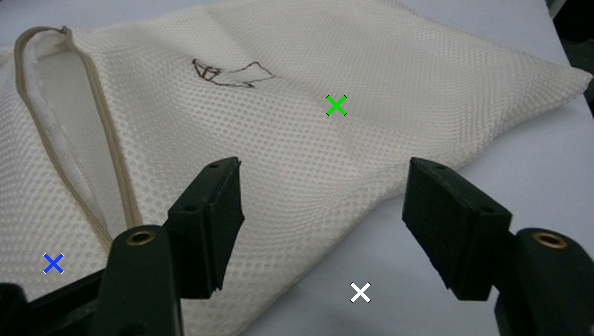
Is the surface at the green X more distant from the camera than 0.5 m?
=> no
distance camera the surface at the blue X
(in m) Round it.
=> It's about 0.13 m away.
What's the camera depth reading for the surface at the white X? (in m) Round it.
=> I'd estimate 0.15 m.
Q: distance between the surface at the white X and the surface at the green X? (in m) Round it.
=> Just about 0.12 m.
